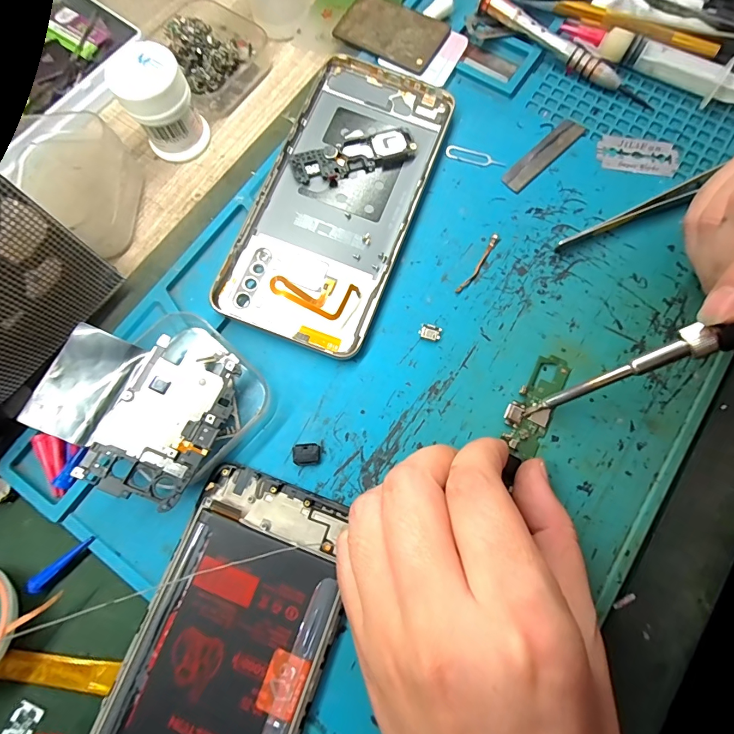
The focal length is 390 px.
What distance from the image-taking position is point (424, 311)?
0.196m

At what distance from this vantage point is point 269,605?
6.16 inches

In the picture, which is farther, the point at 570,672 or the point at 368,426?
the point at 368,426

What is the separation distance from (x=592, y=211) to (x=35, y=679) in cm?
32.9

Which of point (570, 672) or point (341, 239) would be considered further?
point (341, 239)

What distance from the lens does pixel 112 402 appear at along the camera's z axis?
16.5 cm

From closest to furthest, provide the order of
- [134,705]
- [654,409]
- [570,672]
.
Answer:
[570,672] < [134,705] < [654,409]

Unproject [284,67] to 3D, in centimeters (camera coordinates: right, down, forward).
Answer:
(-5.1, -18.4, 24.2)

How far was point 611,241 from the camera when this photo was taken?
201mm

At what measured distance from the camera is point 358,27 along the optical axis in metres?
0.233

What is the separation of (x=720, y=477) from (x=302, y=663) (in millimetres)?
192

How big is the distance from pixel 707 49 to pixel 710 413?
8.34 inches

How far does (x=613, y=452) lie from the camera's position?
0.578 ft

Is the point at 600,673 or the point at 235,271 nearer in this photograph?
the point at 600,673

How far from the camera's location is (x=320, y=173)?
20.8cm

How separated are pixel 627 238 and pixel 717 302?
0.076 metres

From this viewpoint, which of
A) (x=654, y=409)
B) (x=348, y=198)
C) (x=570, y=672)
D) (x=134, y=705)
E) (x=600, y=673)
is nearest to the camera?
(x=570, y=672)

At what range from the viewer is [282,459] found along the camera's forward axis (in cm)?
18.0

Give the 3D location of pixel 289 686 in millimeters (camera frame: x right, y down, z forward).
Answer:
(-29, 121, 150)

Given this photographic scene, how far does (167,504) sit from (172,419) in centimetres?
3.4

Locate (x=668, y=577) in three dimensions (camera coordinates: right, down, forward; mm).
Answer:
(125, 87, 163)

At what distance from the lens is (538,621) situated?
0.338 ft

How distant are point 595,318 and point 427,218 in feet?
0.321
